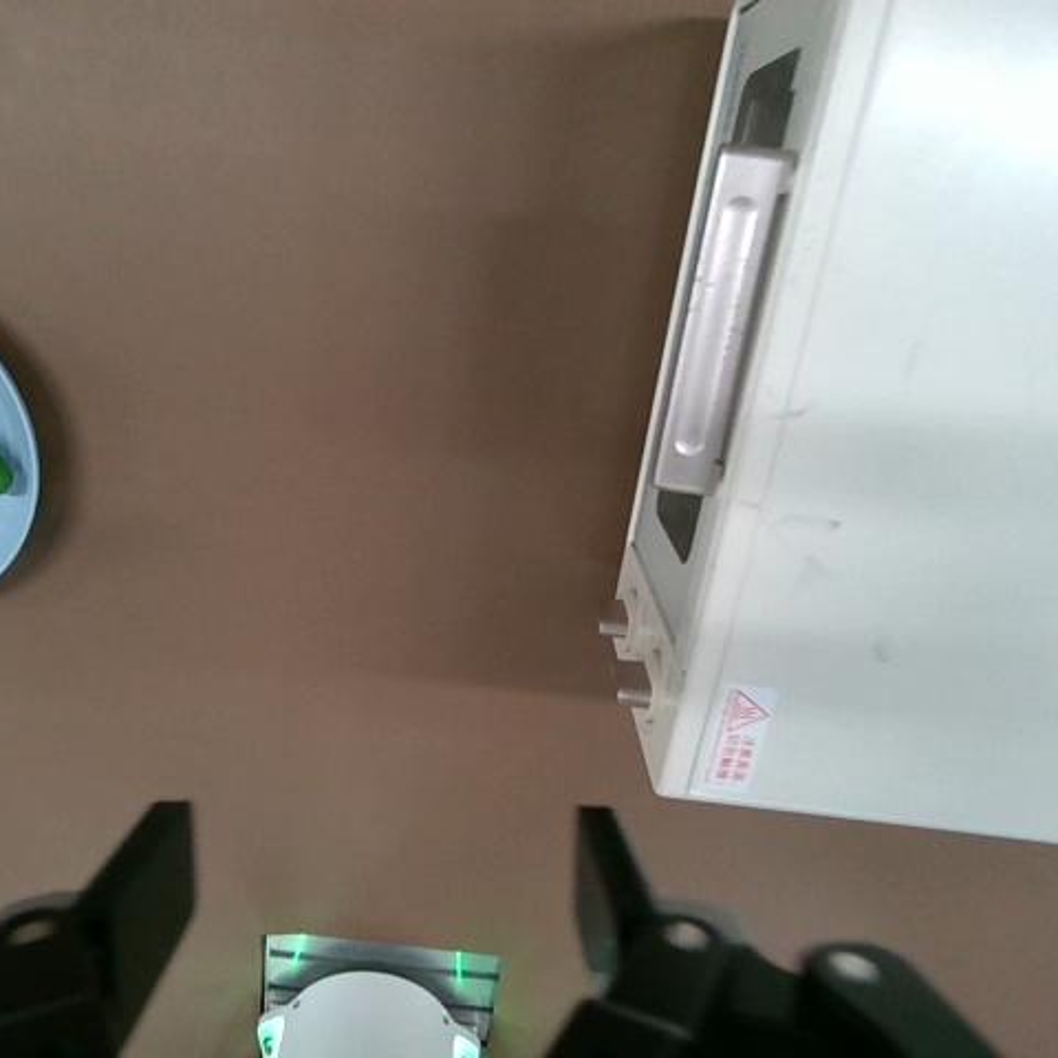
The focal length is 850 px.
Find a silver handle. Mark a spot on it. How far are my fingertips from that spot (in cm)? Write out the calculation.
Where the fingertips would meet: at (397, 822), depth ≈ 15.5 cm
Silver handle: at (752, 175), depth ≈ 30.9 cm
Ahead = object depth - fingertip depth = 30.9 - 15.5 = 15.4 cm
Right of the fingertips ≈ 12.0 cm
Down from the fingertips ≈ -18.3 cm
Straight-line distance = sqrt(ahead^2 + right^2 + down^2) = sqrt(15.4^2 + 12.0^2 + (-18.3)^2) = 26.8 cm
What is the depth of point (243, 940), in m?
0.699
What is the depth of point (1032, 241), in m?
0.295
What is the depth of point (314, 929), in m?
0.692
